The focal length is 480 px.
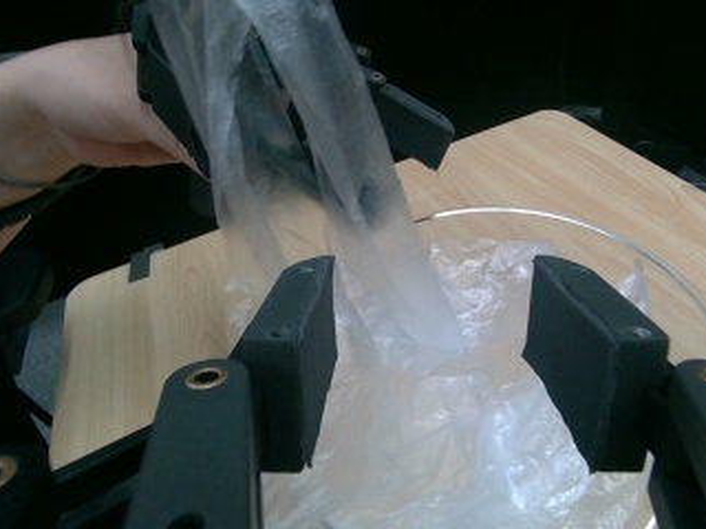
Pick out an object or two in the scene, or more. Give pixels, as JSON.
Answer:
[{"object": "bag", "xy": [305, 133]}]

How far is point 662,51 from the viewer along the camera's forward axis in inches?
47.40

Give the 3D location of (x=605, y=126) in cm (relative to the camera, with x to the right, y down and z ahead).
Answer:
(80.3, -43.9, 145.5)

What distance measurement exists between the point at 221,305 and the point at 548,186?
34.1cm

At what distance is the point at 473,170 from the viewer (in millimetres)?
520

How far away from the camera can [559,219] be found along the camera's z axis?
0.437 metres

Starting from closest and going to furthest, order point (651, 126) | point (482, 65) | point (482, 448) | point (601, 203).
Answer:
point (482, 448), point (601, 203), point (482, 65), point (651, 126)

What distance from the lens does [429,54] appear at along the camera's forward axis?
111.5 centimetres

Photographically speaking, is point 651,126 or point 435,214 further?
point 651,126

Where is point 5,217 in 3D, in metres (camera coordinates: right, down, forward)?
(-0.197, -0.027, 0.289)

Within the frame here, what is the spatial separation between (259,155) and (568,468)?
0.240 meters

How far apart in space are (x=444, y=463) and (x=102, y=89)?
0.259 meters

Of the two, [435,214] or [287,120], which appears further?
[435,214]

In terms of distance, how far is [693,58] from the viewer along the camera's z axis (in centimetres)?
115.6

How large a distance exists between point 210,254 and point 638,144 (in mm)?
1418

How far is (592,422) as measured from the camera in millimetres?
73

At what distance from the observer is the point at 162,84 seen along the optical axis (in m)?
0.182

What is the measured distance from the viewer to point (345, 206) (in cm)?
17.5
